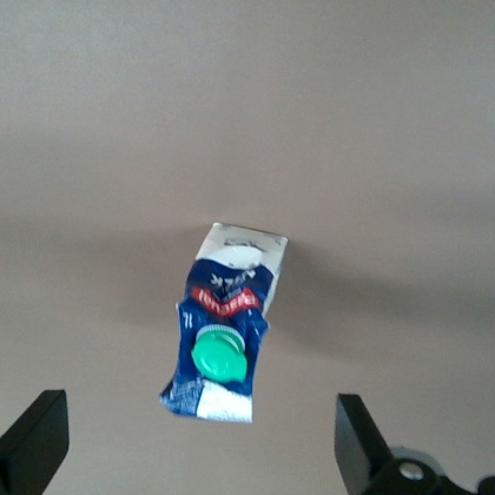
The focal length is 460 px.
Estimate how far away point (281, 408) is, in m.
0.509
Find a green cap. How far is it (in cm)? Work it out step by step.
Pixel: (218, 357)
Opposite edges: (219, 325), (219, 382)
Apparent span = 382 - 325 = 57 px
Actual span: about 3.5 cm
Distance from the camera = focal length * actual span / apparent span = 460 * 3.5 / 57 = 28.2 cm
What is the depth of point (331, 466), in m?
0.519
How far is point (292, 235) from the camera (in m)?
0.449
